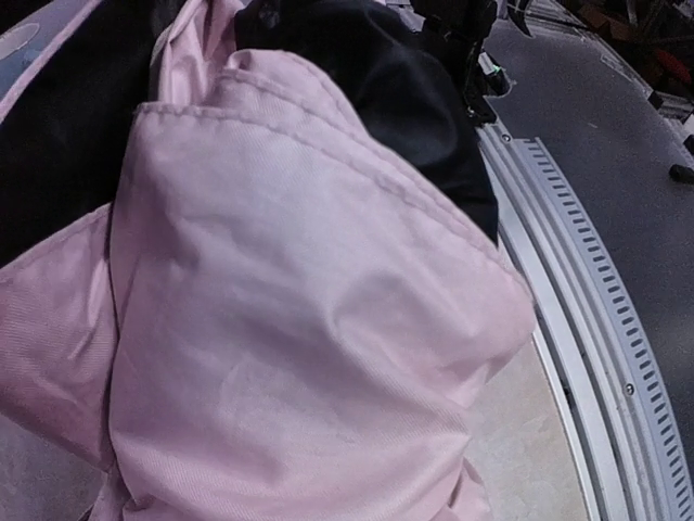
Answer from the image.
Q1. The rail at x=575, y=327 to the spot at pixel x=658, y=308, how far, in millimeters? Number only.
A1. 124

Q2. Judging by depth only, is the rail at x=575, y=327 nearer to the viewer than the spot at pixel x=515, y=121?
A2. yes

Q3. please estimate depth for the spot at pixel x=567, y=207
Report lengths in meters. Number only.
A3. 0.338

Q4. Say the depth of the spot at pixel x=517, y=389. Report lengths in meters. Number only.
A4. 0.248

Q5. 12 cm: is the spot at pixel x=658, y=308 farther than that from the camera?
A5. yes

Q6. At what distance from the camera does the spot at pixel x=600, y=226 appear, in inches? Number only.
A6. 13.1

